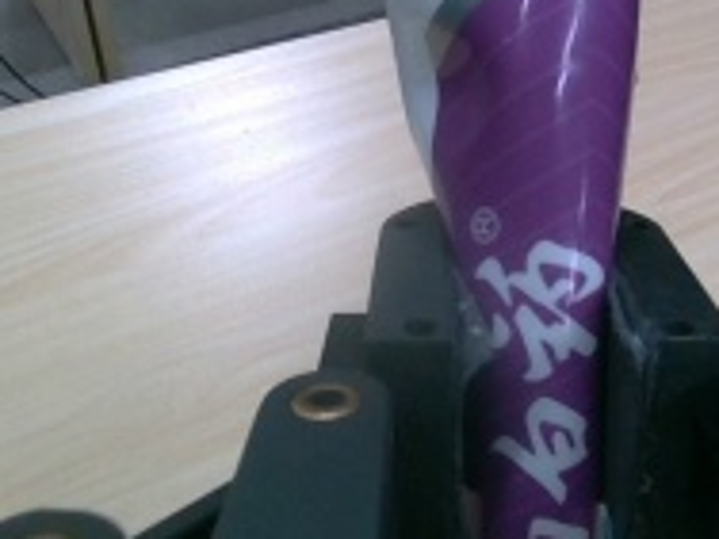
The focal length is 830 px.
Operator: The tube near (533, 124) and the spot at (24, 235): which is further from the camera?
Robot: It's the spot at (24, 235).
Operator: Depth to the spot at (705, 483), please.
Robot: That's 76 millimeters.
Operator: What distance is there between the tube near (533, 124) and the spot at (705, 483)?
Robot: Around 39 millimeters.
Operator: In three-dimensional space, how far apart are the spot at (338, 258) and the spot at (223, 1)?
Robot: I'd say 1448 millimeters.
Operator: Guess how far the spot at (338, 258) is from the lens.
Robot: It's roughly 300 millimeters from the lens.
Operator: Next, the distance between the spot at (422, 517) and the spot at (709, 472).
Robot: I'd say 27 millimeters.
